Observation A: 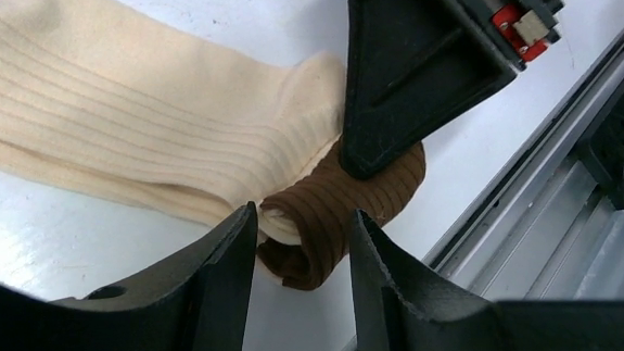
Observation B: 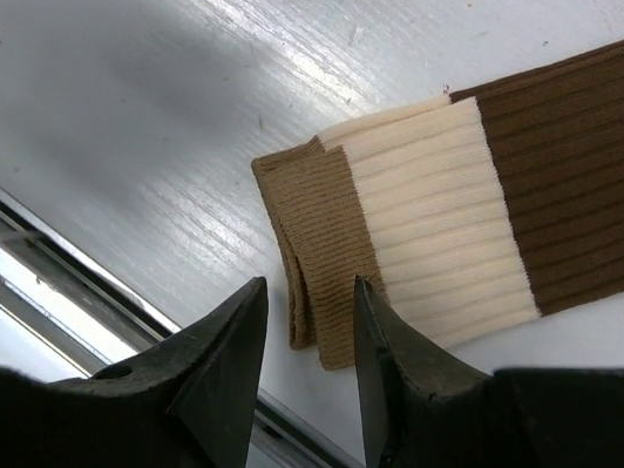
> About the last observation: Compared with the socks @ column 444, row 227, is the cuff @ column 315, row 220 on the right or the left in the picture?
left
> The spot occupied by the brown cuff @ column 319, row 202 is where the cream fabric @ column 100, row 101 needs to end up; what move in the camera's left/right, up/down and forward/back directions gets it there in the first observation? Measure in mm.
right: 90 / down: 40 / back: 7
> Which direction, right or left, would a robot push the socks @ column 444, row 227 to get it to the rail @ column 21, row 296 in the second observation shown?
left
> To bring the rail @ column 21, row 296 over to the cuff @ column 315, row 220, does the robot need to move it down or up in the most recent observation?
up
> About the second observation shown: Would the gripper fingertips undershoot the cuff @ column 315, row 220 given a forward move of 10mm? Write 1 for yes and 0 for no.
1
